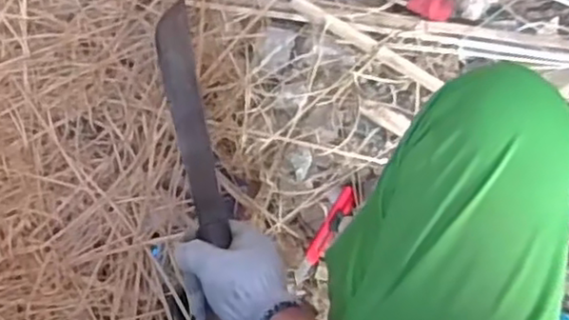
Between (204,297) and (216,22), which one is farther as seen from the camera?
(216,22)

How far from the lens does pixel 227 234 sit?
64.5cm

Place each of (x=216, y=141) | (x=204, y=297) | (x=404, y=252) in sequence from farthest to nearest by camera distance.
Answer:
1. (x=216, y=141)
2. (x=204, y=297)
3. (x=404, y=252)

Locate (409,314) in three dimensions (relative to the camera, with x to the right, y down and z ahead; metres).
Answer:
(0.099, 0.126, 0.551)

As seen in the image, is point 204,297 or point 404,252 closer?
point 404,252

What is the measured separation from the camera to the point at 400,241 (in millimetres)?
564

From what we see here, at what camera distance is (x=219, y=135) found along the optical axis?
3.135ft

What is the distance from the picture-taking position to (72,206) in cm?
88.0

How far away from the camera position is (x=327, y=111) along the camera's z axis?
974mm

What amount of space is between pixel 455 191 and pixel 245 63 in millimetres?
513

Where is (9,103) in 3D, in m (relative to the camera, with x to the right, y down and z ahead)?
(-0.388, -0.080, 0.898)

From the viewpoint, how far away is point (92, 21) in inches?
38.12

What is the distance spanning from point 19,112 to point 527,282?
679mm

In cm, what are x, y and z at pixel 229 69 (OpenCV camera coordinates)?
(-8.4, -13.2, 98.0)

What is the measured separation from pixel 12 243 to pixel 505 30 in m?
0.775

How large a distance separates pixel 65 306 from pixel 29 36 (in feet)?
1.305

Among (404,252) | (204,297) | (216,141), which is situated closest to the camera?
(404,252)

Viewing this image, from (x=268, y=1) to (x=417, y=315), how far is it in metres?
0.622

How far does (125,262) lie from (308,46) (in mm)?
419

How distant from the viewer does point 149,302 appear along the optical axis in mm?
863

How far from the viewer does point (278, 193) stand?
0.944 m

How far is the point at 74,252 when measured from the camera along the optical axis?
2.817ft
